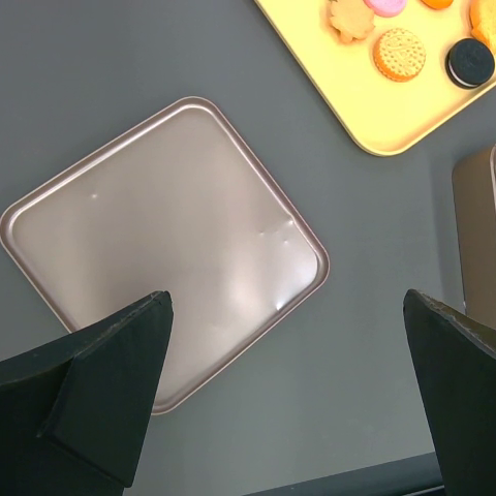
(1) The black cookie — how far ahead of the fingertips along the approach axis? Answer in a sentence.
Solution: I'd say 295mm.
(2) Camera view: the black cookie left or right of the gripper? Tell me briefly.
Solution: Right.
